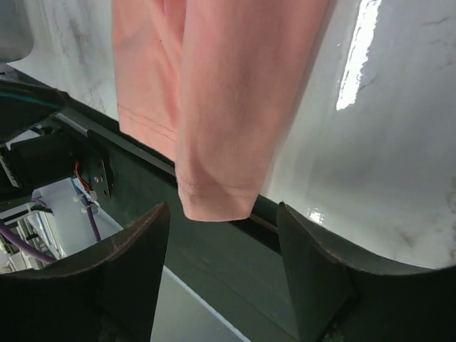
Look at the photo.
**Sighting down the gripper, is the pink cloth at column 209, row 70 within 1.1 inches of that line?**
No

